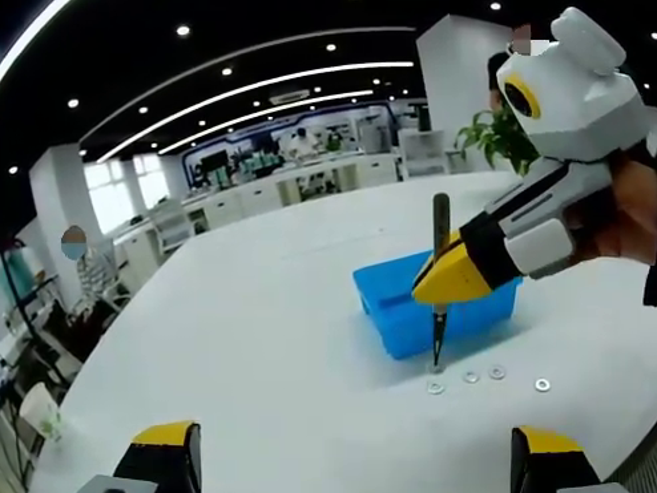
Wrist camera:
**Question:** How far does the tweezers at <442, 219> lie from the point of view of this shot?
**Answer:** 149 mm

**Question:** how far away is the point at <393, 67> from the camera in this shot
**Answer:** 4616 mm

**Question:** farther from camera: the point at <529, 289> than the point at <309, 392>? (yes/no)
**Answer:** yes

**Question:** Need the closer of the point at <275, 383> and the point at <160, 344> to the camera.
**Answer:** the point at <275, 383>

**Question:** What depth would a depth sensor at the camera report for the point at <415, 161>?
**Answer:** 2694 mm

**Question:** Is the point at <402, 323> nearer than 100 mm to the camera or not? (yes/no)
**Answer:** no

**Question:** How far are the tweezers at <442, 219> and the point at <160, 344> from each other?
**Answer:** 444 mm

